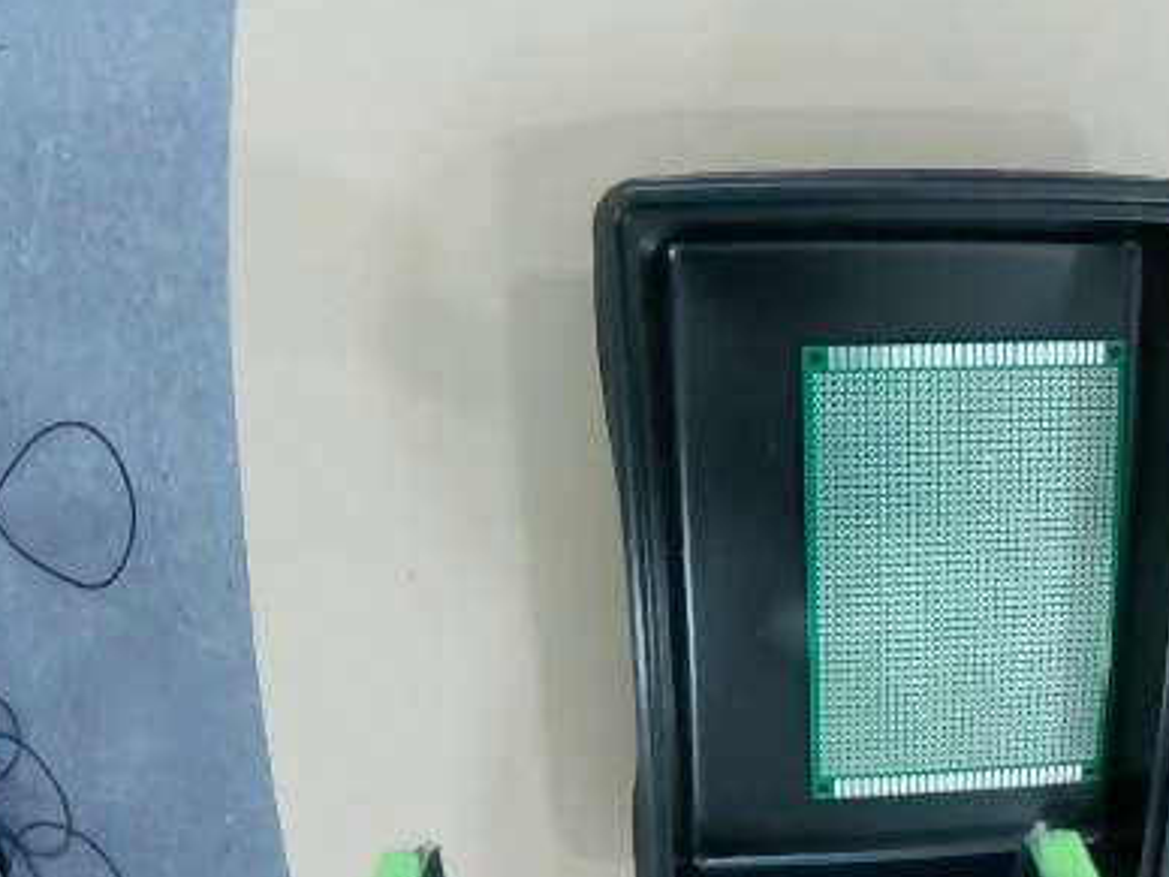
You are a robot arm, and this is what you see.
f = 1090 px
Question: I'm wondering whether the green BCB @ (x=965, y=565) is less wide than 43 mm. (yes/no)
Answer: no

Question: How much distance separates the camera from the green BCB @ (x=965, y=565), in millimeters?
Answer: roughly 264 mm

